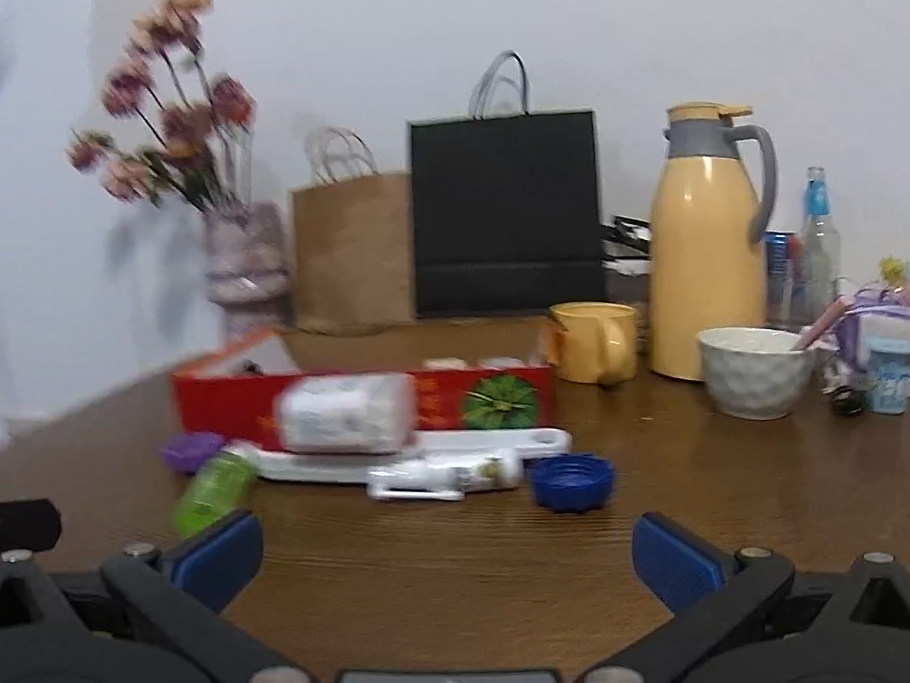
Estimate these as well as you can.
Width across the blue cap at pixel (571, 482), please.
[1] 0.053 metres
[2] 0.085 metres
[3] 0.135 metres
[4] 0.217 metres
[1] 0.053 metres
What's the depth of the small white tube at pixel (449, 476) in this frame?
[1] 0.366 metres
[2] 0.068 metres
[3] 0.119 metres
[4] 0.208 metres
[1] 0.366 metres
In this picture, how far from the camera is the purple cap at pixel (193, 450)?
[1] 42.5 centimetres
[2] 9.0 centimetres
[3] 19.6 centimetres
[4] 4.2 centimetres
[1] 42.5 centimetres
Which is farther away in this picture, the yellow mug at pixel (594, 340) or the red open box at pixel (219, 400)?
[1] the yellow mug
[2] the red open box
[1] the yellow mug
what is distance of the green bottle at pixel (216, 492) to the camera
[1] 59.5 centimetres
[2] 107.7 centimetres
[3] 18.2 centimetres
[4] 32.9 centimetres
[4] 32.9 centimetres
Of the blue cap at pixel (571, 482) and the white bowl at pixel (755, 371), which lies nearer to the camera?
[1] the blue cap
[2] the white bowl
[1] the blue cap
